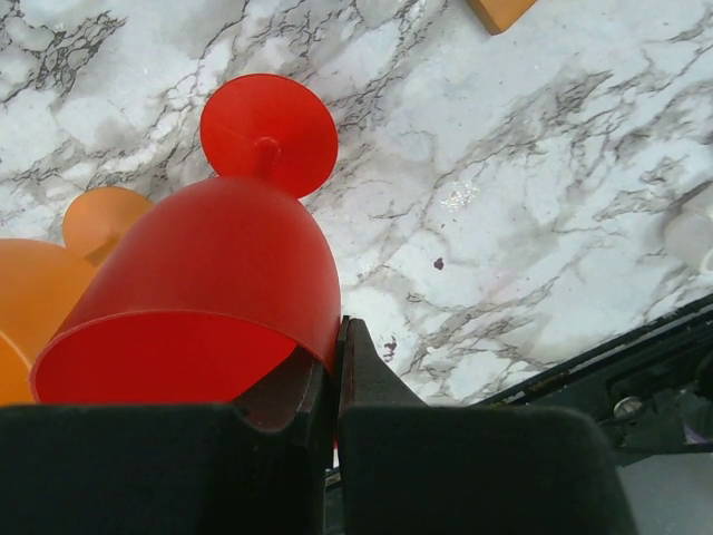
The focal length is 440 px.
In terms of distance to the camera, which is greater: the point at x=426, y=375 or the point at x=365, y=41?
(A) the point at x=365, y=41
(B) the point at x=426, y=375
B

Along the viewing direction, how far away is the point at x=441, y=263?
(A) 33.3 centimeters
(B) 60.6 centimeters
A

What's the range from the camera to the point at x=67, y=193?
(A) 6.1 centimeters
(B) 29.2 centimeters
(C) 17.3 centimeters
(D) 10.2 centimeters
B

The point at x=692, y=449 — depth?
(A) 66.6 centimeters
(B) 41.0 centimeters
B

